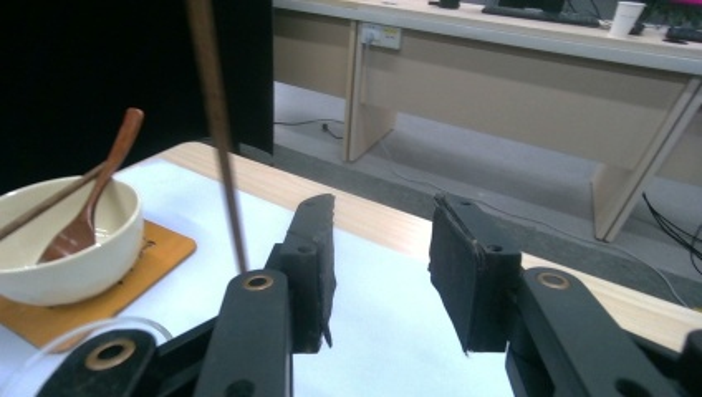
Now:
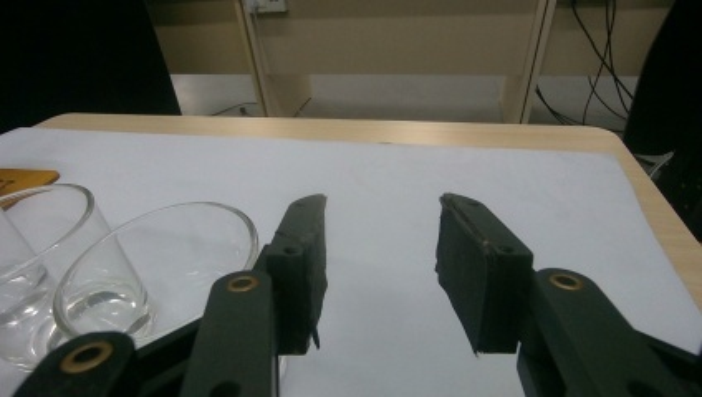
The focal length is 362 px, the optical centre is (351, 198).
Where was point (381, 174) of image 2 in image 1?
hidden
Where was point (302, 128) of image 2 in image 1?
hidden
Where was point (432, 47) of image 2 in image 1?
[541, 118]
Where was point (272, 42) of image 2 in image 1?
[376, 74]
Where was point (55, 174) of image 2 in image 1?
[193, 244]
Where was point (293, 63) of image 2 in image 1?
[391, 99]
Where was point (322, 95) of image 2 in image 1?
[404, 128]
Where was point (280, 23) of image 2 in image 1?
[389, 59]
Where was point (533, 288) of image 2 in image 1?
on the gripper
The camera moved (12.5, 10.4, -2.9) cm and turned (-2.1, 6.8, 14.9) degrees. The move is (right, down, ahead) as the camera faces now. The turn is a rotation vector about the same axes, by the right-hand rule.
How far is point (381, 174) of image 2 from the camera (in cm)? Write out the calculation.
Same point in image 1: hidden, so can't triangulate
Depth by eye ≈ 32.9 cm
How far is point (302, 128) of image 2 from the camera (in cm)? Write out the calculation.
Same point in image 1: hidden, so can't triangulate
Depth by eye ≈ 46.5 cm
